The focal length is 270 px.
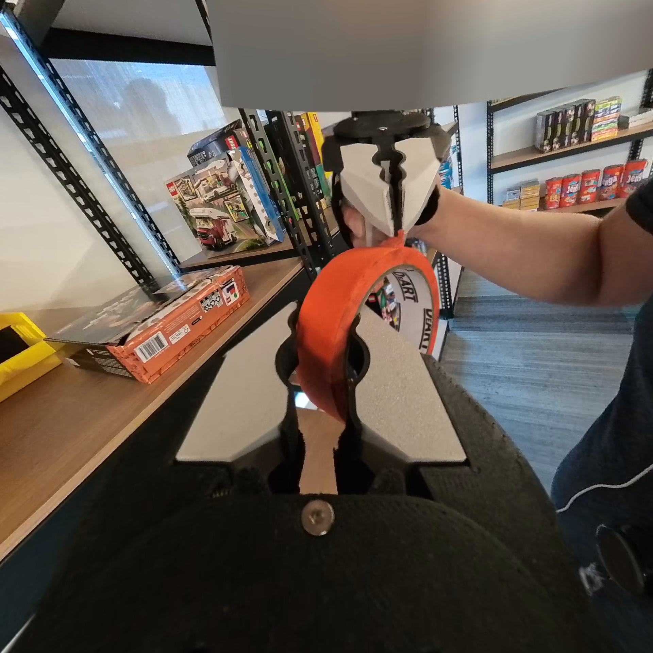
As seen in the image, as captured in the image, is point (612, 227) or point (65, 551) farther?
point (612, 227)

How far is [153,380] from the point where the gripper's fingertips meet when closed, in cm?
27.8

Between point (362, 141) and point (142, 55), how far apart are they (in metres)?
1.089

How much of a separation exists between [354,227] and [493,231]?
0.177 metres

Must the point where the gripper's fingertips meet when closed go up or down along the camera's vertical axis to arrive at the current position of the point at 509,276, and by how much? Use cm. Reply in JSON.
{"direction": "up", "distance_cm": 4.3}

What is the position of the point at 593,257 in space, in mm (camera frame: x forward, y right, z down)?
(286, 279, -72)

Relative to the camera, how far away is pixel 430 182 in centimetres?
15.5

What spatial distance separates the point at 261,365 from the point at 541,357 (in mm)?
1942

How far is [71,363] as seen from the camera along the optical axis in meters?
0.449

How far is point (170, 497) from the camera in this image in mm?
57

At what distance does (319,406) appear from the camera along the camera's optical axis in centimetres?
13.2

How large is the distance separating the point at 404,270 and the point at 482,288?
249.0 centimetres

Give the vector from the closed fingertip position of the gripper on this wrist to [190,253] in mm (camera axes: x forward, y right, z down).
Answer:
(822, -481, -244)

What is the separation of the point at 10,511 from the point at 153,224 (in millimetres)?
842

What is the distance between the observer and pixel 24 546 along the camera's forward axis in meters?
0.209

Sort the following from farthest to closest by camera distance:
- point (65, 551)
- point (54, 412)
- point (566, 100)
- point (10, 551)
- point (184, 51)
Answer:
1. point (566, 100)
2. point (184, 51)
3. point (54, 412)
4. point (65, 551)
5. point (10, 551)

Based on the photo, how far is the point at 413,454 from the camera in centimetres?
6.4

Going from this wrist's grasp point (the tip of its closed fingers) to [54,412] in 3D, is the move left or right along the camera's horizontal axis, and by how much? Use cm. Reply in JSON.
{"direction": "left", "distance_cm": 34.3}

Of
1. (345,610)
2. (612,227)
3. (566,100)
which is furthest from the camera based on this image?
(566,100)

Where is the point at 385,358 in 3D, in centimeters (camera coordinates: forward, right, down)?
(9.3, 2.0, 1.1)

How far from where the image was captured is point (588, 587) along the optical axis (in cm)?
18.1

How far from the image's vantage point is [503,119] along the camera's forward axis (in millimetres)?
2911

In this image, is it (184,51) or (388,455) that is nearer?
(388,455)

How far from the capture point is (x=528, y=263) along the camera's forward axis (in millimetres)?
297

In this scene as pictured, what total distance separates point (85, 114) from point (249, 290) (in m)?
0.747

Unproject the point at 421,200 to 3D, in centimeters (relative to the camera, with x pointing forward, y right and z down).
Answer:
(14.8, 5.1, -6.8)

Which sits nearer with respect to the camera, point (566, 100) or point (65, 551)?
point (65, 551)
